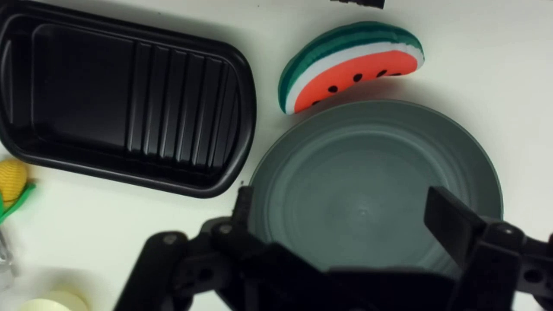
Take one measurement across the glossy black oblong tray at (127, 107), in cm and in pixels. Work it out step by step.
True size ~ 15.2 cm
Endpoints: (104, 177), (135, 24)
Size in the image = sqrt((135 - 104)**2 + (177 - 24)**2) = 156 px
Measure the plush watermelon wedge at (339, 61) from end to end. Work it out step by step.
True size ~ 12.1 cm
Endpoints: (279, 83), (414, 36)
Size in the image = sqrt((414 - 279)**2 + (83 - 36)**2) = 143 px
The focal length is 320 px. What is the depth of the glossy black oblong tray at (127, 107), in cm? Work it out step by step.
Distance = focal length * true size / size in the image = 320 * 15.2 / 156 = 31.2 cm
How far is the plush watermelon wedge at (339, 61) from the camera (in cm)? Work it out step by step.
Distance = focal length * true size / size in the image = 320 * 12.1 / 143 = 27.1 cm
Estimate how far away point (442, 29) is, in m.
0.29
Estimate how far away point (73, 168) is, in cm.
31.9
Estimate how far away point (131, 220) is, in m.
0.36
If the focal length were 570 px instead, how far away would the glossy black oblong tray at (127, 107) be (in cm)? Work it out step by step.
Distance = focal length * true size / size in the image = 570 * 15.2 / 156 = 55.5 cm
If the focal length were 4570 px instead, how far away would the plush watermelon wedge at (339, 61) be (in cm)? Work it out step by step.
Distance = focal length * true size / size in the image = 4570 * 12.1 / 143 = 386.7 cm
